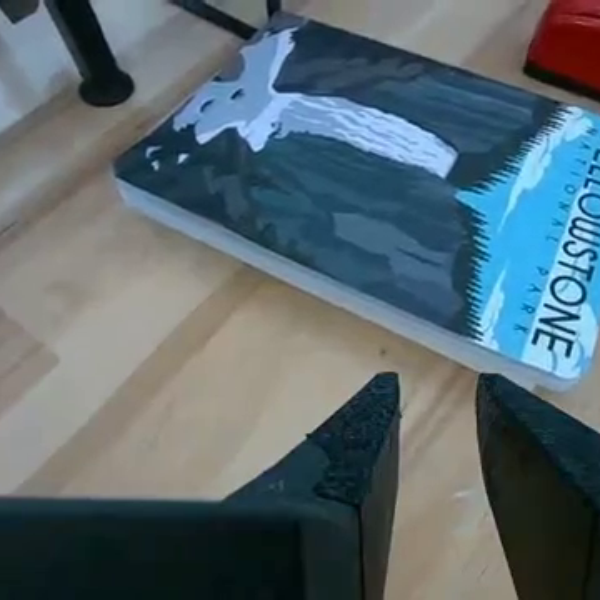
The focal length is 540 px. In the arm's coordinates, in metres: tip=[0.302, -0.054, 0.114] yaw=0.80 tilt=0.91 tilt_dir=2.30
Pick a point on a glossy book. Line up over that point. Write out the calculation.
Glossy book: at (385, 192)
Spot straight below the gripper: (375, 509)
Gap right in the image ≈ 0.002 m
Gap up in the image ≈ 0.129 m
Image right, in the arm's axes = (cos(yaw), sin(yaw)) = (cos(0.80), sin(0.80)) = (0.697, 0.717)
Image up, in the arm's axes = (-sin(yaw), cos(yaw)) = (-0.717, 0.697)
Move = gap right × image right + gap up × image up = 0.002 × (0.697, 0.717) + 0.129 × (-0.717, 0.697) = (-0.091, 0.091) m
Target = tip + move = (0.302, -0.054) + (-0.091, 0.091) = (0.211, 0.037) m
Length of the move = √((-0.091)² + 0.091²) = 0.129 m
Lined up to begin with (within 0.02 m)? 0.129 ≥ 0.02, so no
